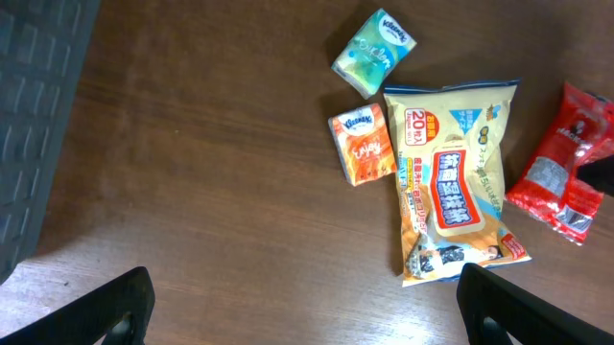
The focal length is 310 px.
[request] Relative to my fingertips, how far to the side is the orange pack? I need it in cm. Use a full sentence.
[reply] The lateral shift required before the jaws line up with the orange pack is 5.1 centimeters to the right.
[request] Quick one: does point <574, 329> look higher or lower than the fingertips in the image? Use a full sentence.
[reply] Point <574, 329> is lower in the image.
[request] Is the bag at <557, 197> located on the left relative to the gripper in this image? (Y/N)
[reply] N
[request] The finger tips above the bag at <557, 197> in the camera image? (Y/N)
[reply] N.
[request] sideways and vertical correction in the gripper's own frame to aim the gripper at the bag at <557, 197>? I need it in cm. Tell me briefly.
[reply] Go 27.6 centimeters to the right and 10.3 centimeters down.
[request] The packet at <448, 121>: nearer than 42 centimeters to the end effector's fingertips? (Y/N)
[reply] Y
